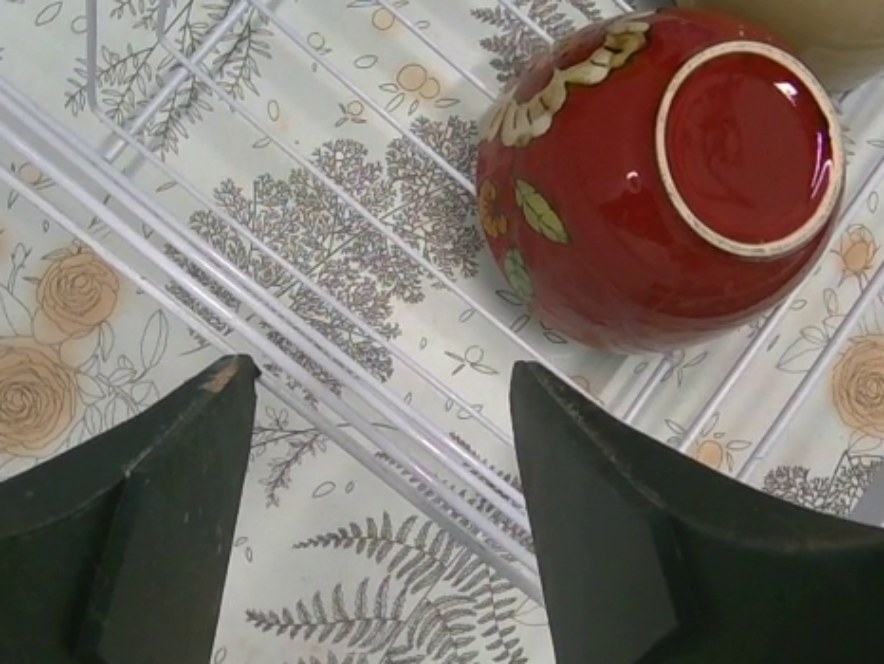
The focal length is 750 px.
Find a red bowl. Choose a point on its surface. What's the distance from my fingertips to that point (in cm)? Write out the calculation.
Where the fingertips would meet: at (380, 376), depth ≈ 14.9 cm
Red bowl: at (661, 156), depth ≈ 19.4 cm
Forward = object depth − fingertip depth = 19.4 − 14.9 = 4.5 cm
Right of the fingertips ≈ 7.3 cm
Down from the fingertips ≈ -5.2 cm
Straight-line distance = √(forward² + right² + down²) = √(4.5² + 7.3² + (-5.2)²) = 10.0 cm
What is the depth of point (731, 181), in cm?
19.8
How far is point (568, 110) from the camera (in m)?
0.211
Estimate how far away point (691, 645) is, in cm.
6.3
